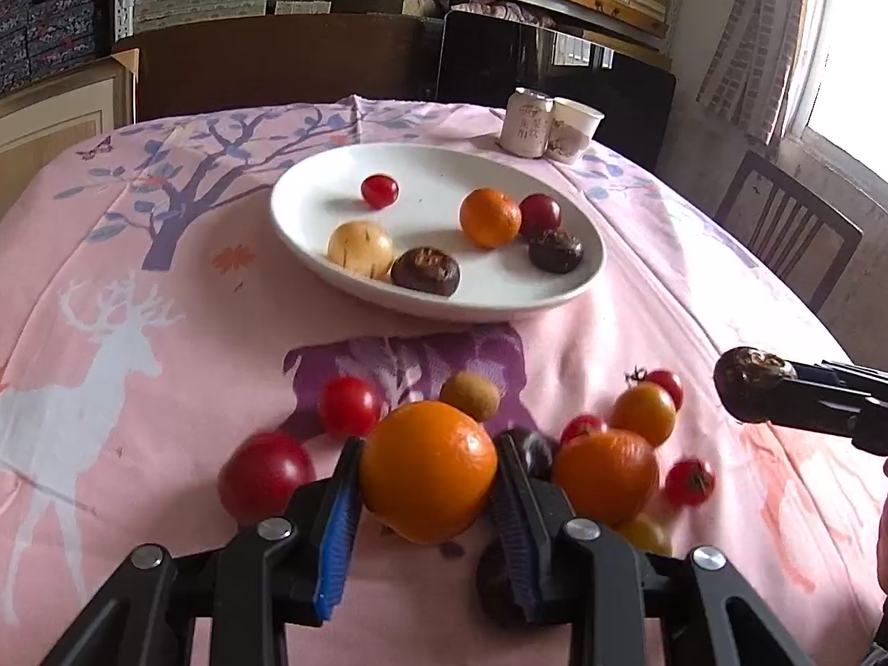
### Teleop here, how wide is the orange seen at (426, 464) so I can set the jaws, in mm?
35

### Distance, the can seen at (523, 137) to the paper cup seen at (574, 121), in mm?
75

### what is distance of the white plate seen at (314, 197) to the camera
(in mm)
324

### Using depth, how far is the white plate seen at (314, 197) from the orange seen at (426, 464), in mm?
281

### Give the depth of the paper cup seen at (574, 121) relative to the camera. (in mm)
497

